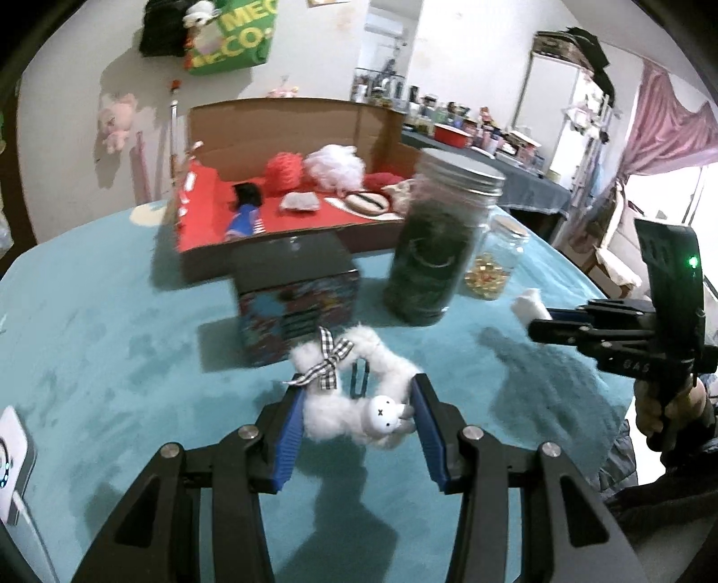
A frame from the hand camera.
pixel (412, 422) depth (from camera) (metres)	0.108
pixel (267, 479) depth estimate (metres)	0.063
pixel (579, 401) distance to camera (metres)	0.179
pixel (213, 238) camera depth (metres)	0.231
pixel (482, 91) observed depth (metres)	1.218
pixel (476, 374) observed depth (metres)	0.189
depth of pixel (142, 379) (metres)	0.136
